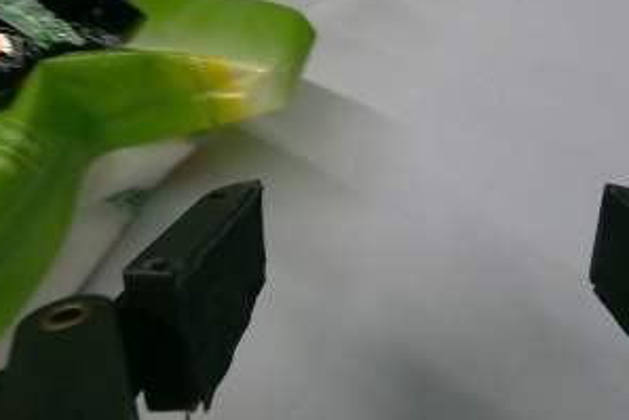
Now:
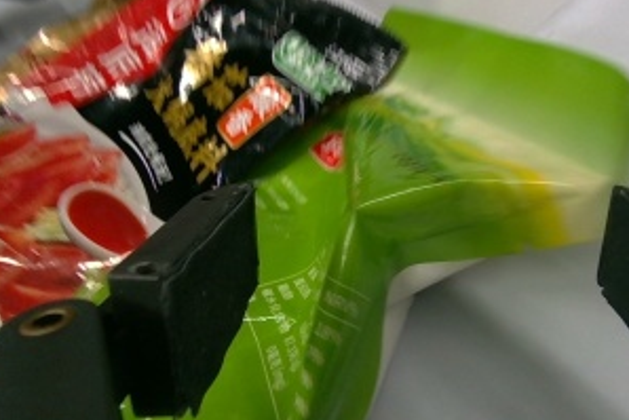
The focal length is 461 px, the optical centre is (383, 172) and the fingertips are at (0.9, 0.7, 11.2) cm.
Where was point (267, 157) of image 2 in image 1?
out of view
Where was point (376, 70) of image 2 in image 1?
[111, 31]
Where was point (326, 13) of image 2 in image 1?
out of view
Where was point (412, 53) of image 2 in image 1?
[151, 21]
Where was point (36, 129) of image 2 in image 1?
out of view
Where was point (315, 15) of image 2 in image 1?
out of view
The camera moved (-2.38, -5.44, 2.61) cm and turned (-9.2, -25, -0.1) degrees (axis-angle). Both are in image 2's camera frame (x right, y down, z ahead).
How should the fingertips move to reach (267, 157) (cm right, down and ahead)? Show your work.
Match in image 1: out of view, so can't triangulate
Estimated depth: about 19.7 cm
Right of the camera = (x - centre x) * depth / focal length = (267 - 383) * 19.7 / 461 = -5.0 cm
Down from the camera = (y - centre y) * depth / focal length = (157 - 172) * 19.7 / 461 = -0.6 cm
From the fingertips = (right, down, depth) - fingertips = (-5.0, -0.6, 19.7) - (0.9, 0.7, 11.2) = (-5.9, -1.3, 8.5) cm
If I closed now, would that point be between the fingertips? no
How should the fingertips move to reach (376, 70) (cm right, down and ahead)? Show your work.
Match in image 1: (111, 31)
Lens distortion: small
Corrected for the turn = (111, 31) rotated by (9.2, 25, 0.1) degrees = (331, -29)
Disparity in y = -29 - 70 = -99 px
Pixels from centre = -29 - 172 = -201 px
Depth = (focal length * move down - pixels from centre * move ahead) / disparity = (461 * (-5.44) - (-201) * 2.61) / (-99) = (-2507.84 - (-524.61)) / (-99) = -1983.23 / (-99) = 20.0 cm
Right of the camera = (x - centre x) * depth / focal length = (376 - 383) * 20.0 / 461 = -0.3 cm
Down from the camera = (y - centre y) * depth / focal length = (70 - 172) * 20.0 / 461 = -4.4 cm
From the fingertips = (right, down, depth) - fingertips = (-0.3, -4.4, 20.0) - (0.9, 0.7, 11.2) = (-1.2, -5.1, 8.8) cm
If I closed now, would that point be between the fingertips? no
